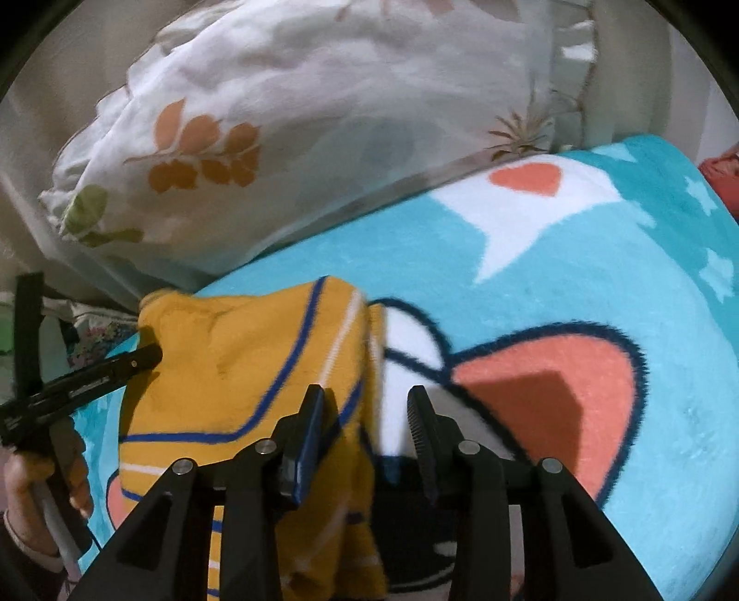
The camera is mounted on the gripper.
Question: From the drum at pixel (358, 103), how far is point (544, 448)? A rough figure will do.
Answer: Not in this picture.

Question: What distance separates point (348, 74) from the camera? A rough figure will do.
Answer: 111 millimetres.

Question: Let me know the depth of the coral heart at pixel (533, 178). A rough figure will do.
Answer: 167 millimetres.

